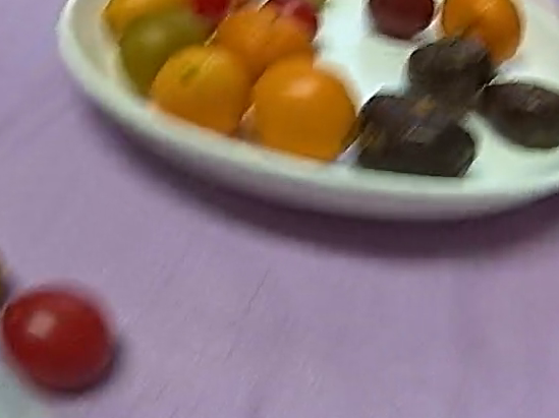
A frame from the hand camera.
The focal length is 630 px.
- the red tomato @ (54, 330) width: 2.8 centimetres
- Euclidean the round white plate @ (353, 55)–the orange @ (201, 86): 12.9 centimetres
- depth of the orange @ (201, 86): 20.1 centimetres
